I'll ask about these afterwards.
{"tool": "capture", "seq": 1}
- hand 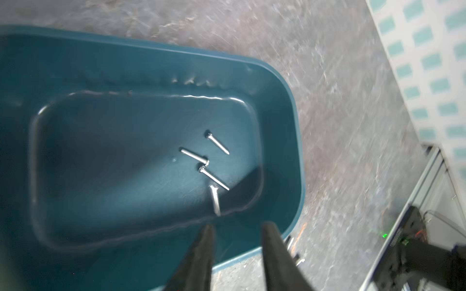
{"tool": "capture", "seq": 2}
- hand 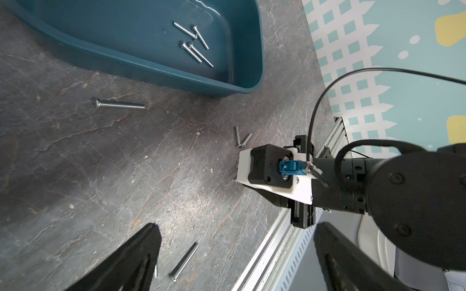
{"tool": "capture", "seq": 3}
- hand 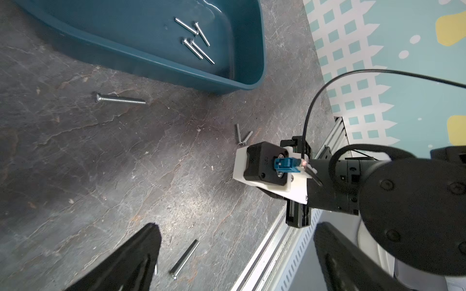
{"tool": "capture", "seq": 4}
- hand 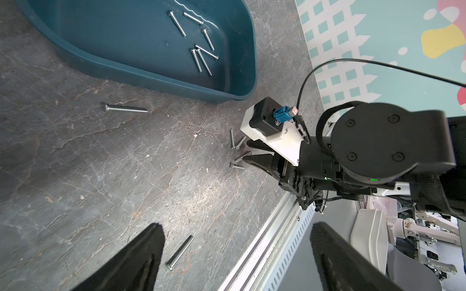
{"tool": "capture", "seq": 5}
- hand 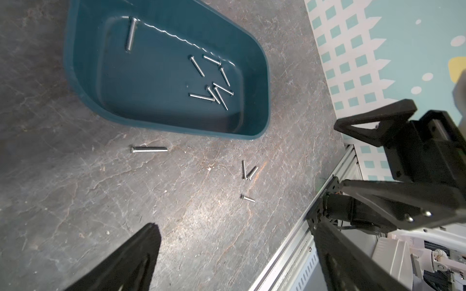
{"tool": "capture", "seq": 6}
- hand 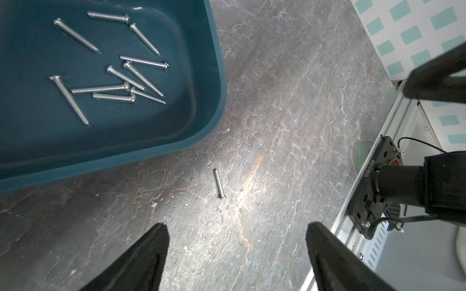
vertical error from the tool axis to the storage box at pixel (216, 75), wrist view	Up by 0.07 meters.
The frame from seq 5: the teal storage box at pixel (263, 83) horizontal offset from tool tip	Right by 0.05 meters.
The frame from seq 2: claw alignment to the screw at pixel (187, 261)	Left by 0.06 meters, then down by 0.12 meters.
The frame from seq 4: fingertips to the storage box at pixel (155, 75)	0.15 meters.
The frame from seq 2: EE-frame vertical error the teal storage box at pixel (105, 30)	Up by 0.11 meters.
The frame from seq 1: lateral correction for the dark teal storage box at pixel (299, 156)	Right by 0.07 meters.
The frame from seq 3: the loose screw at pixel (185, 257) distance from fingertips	0.14 meters.
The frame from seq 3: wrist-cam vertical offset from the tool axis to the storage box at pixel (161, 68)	Up by 0.08 meters.
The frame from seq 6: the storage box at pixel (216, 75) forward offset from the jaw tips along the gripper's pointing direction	0.08 meters.
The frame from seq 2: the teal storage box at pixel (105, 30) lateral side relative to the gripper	Left.
